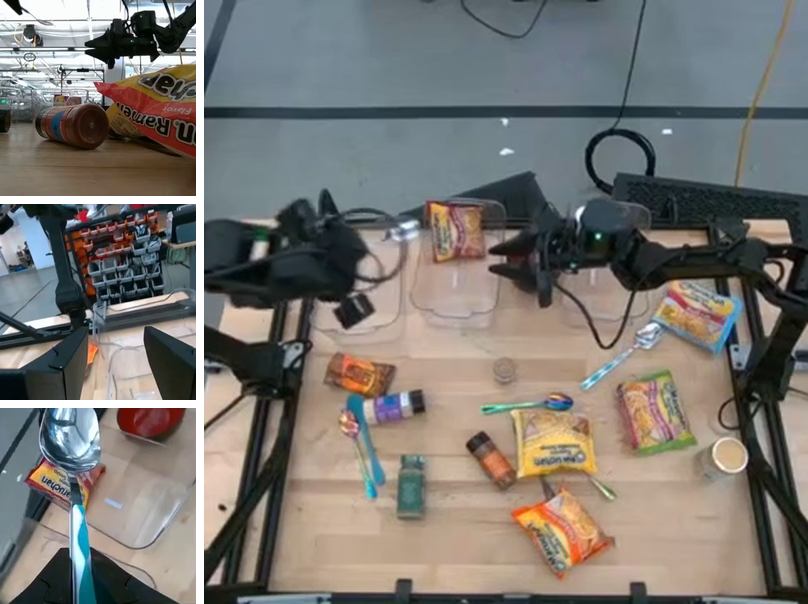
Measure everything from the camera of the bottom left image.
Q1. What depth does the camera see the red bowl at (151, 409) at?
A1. 0.466 meters.

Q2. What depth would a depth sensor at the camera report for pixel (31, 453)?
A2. 1.614 meters.

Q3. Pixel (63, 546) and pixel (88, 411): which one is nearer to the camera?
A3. Pixel (88, 411).

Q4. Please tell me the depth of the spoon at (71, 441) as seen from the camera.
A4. 0.132 meters.

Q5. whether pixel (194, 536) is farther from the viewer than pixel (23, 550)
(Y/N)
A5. N.

